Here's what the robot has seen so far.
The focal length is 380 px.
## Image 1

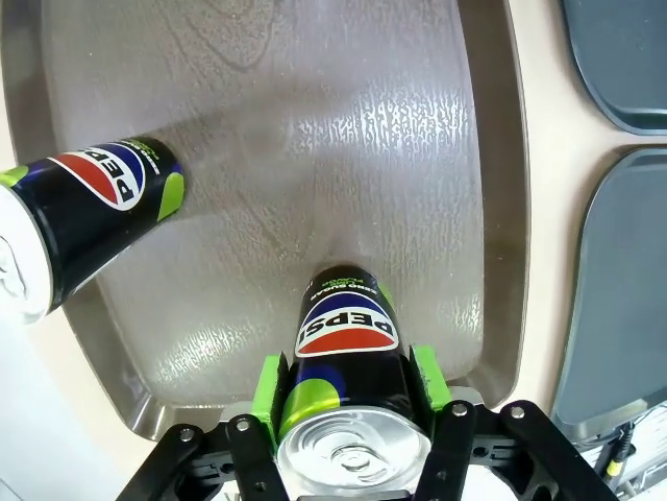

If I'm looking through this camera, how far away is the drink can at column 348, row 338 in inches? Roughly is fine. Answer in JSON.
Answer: {"answer_in": 5}
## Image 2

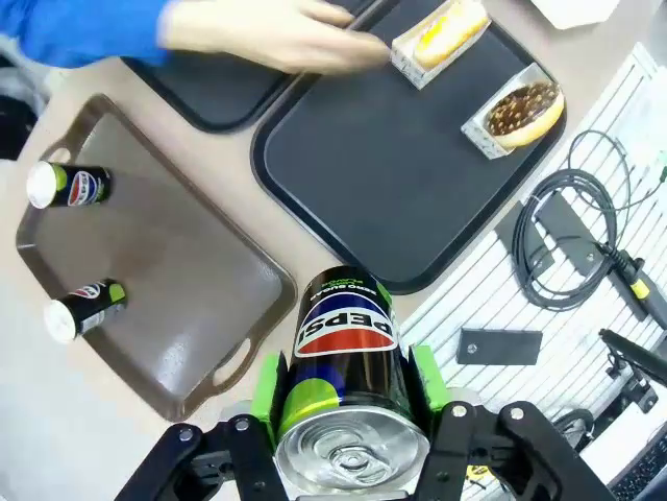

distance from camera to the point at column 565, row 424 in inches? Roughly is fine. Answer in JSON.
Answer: {"answer_in": 22}
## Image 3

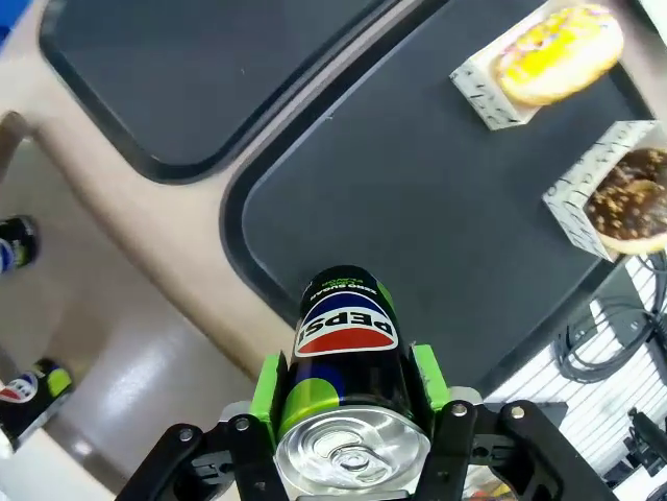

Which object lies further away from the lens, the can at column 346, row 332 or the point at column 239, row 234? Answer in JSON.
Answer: {"answer": "point at column 239, row 234"}
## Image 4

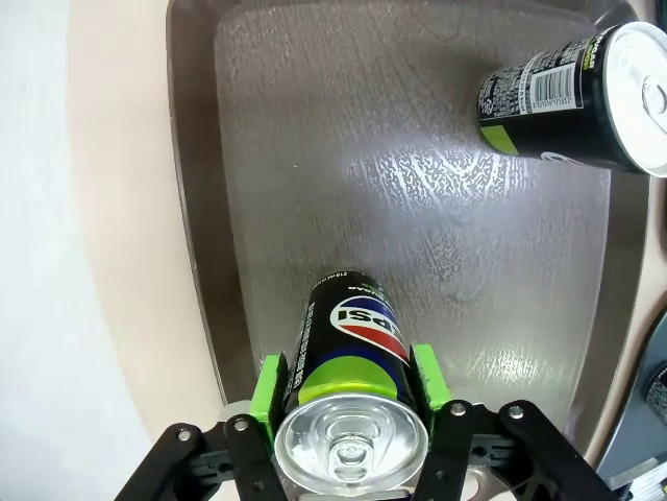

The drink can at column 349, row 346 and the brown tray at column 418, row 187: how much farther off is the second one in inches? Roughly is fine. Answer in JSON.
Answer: {"answer_in": 3}
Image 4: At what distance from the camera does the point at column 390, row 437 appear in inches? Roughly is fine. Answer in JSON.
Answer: {"answer_in": 4}
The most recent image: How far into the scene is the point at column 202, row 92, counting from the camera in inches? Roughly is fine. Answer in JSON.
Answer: {"answer_in": 7}
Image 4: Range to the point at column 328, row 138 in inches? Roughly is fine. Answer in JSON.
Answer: {"answer_in": 8}
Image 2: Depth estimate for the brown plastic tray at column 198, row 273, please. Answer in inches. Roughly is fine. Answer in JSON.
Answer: {"answer_in": 17}
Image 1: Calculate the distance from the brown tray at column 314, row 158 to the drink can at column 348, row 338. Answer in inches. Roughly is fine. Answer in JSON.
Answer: {"answer_in": 4}
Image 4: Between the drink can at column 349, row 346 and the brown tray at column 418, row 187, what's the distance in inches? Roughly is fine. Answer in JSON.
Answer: {"answer_in": 4}
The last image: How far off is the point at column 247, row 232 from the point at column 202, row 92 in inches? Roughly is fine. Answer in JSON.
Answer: {"answer_in": 3}
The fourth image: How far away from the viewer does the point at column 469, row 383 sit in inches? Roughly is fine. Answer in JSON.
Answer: {"answer_in": 10}
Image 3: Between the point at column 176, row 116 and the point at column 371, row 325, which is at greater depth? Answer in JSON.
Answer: {"answer": "point at column 176, row 116"}
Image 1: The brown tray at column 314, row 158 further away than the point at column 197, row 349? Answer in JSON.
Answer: {"answer": false}
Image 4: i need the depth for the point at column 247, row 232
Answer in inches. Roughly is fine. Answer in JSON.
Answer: {"answer_in": 8}
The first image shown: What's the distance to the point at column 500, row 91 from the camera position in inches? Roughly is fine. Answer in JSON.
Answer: {"answer_in": 7}
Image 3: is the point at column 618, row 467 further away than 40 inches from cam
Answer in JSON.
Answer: {"answer": false}
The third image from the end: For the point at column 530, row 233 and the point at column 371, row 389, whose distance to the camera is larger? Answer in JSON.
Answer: {"answer": "point at column 530, row 233"}
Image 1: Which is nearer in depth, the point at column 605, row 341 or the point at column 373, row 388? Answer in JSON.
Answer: {"answer": "point at column 373, row 388"}
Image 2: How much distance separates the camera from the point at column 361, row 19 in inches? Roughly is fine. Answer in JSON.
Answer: {"answer_in": 15}
